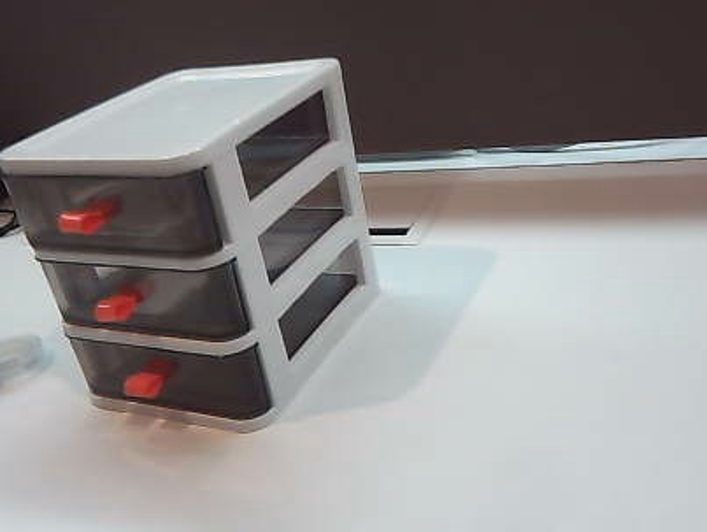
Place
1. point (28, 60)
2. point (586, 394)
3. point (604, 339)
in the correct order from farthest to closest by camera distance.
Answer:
point (28, 60), point (604, 339), point (586, 394)

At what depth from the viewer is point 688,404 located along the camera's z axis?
1.276ft

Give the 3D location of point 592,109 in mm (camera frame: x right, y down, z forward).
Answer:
(190, -125, 642)

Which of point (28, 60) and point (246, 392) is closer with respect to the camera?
point (246, 392)

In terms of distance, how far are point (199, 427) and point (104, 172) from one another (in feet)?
0.495

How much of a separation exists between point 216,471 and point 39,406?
0.150 m

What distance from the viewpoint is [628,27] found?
0.601 meters

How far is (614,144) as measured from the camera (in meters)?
0.701

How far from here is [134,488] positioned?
15.82 inches

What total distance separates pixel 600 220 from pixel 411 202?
0.160 m

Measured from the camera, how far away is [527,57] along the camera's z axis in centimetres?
63.9

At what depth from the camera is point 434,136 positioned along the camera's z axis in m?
0.701

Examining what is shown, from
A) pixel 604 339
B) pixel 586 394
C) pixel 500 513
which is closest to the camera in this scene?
pixel 500 513

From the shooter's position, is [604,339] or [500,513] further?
[604,339]

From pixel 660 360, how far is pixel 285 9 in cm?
44.2

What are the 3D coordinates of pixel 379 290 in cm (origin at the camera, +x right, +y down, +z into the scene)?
(1.8, 1.7, 54.6)

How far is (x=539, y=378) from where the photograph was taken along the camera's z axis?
0.426 m

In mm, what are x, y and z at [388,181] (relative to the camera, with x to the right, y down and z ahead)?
(32, -77, 727)

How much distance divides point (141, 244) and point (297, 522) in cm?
15.3

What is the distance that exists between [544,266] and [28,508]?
344 mm

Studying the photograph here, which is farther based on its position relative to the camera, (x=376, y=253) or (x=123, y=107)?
(x=376, y=253)

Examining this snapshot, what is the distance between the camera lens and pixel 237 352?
0.406 meters

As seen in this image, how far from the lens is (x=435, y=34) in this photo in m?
0.655
